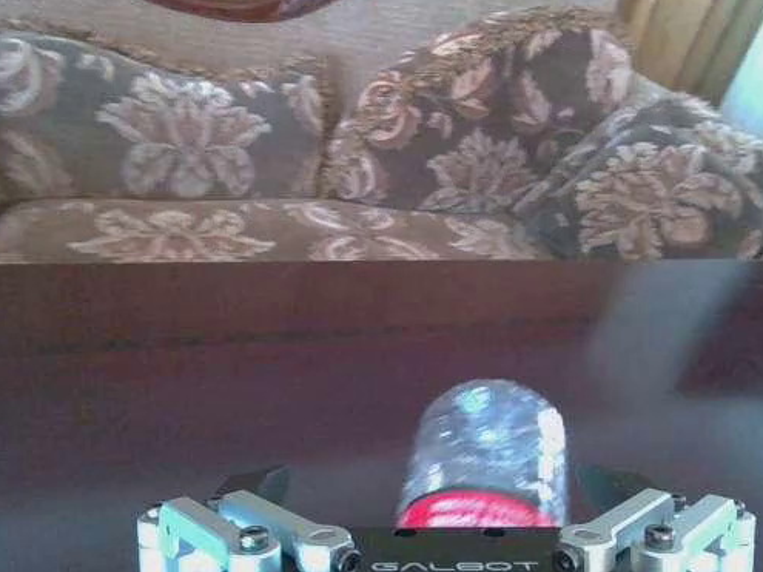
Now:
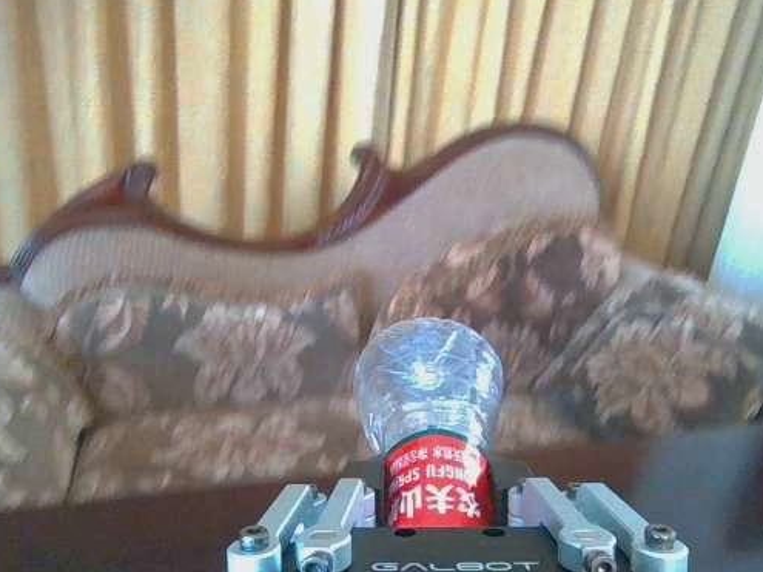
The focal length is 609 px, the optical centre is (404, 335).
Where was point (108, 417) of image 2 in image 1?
[17, 194]
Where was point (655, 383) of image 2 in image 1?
[651, 213]
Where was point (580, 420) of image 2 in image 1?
[560, 248]
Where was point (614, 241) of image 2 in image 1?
[627, 49]
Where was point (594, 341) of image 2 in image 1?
[589, 161]
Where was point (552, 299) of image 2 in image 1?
[548, 109]
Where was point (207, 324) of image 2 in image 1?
[138, 94]
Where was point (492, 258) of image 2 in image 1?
[486, 50]
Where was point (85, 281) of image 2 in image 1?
out of view
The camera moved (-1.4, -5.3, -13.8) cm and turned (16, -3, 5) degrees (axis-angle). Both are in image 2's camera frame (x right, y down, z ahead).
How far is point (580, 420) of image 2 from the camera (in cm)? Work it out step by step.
Same point in image 1: (560, 248)
Lens distortion: small
With the camera's turn undone = (560, 248) rotated by (-16, 3, -5) degrees = (593, 404)
Parallax in y = 404 − 420 = -16 px
Pixels from centre = 404 − 335 = 69 px
Depth = (focal length × move down − pixels from centre × move ahead) / parallax = (609 × (-5.3) − 69 × (-13.8)) / (-16) = (-3227.7 − (-952.2)) / (-16) = -2275.5 / (-16) = 142.2 cm
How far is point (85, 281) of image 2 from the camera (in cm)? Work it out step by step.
Same point in image 1: out of view, so can't triangulate
Depth ≈ 132.9 cm
